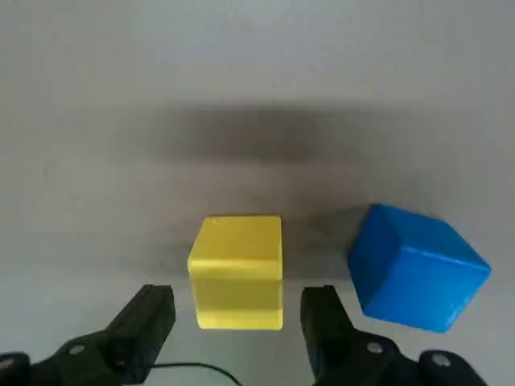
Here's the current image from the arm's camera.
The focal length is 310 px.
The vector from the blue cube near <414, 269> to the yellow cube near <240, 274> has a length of 8.6 centimeters.
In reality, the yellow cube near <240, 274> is 4.8 centimeters wide.
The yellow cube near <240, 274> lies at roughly 15.6 centimeters from the camera.
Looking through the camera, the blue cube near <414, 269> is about 15.3 centimeters away.
